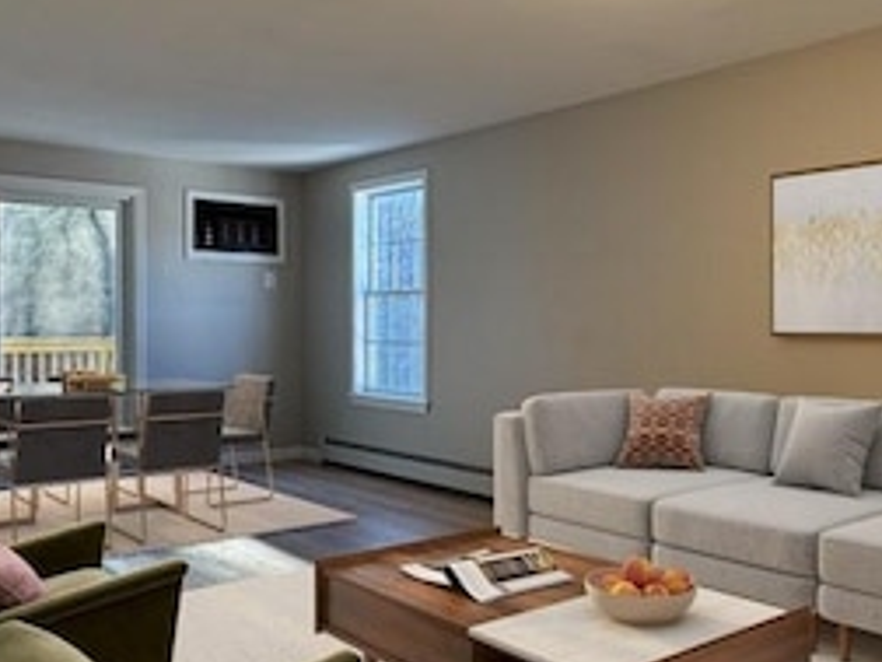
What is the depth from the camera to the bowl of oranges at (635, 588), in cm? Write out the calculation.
Edge pixels: (587, 582), (693, 603)
Physical size parallel to the image plane: about 28.1 cm
Apparent size = sqrt((693 - 587)^2 + (603 - 582)^2) = 108 px
Focal length: about 990 px
Depth = focal length * physical size / apparent size = 990 * 28.1 / 108 = 257.6 cm
